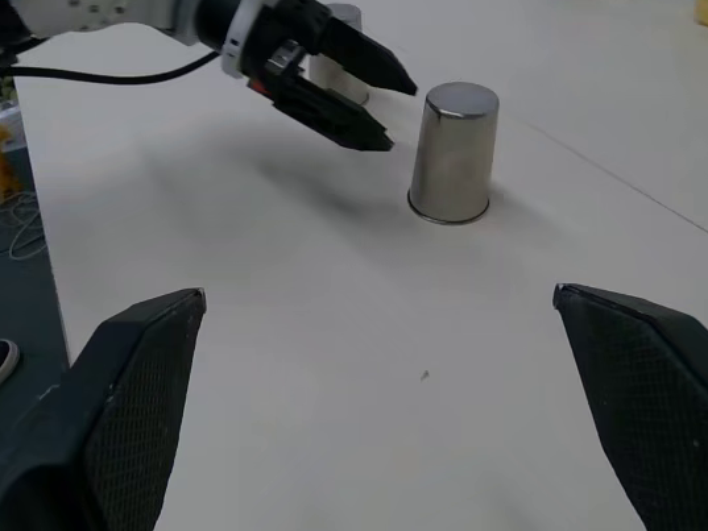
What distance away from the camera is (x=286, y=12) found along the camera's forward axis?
29.9 cm

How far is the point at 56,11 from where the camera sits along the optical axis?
0.912ft

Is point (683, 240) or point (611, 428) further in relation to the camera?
point (683, 240)

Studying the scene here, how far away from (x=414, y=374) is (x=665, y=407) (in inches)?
7.92

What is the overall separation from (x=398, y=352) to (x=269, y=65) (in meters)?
0.181

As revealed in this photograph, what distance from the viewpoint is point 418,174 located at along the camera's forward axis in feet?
1.152

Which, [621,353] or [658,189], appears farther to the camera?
[658,189]

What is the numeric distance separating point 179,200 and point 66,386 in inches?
13.29

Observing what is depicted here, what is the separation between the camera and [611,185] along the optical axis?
1.248ft

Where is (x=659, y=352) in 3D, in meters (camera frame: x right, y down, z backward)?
(0.042, 0.012, -0.073)

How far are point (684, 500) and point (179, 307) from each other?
0.078 m

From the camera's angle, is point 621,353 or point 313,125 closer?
point 621,353

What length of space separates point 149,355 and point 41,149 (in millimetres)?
457

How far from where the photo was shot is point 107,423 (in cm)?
6.0

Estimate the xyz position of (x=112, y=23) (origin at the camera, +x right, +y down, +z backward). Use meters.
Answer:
(-0.145, -0.146, -0.300)

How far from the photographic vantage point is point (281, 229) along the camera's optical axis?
0.355 meters

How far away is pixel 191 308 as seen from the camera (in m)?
0.094

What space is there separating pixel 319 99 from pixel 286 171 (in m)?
0.101

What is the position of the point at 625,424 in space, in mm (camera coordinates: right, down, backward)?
(42, 25, -82)

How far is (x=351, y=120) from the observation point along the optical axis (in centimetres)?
31.5

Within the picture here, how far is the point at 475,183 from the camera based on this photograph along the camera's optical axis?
337mm
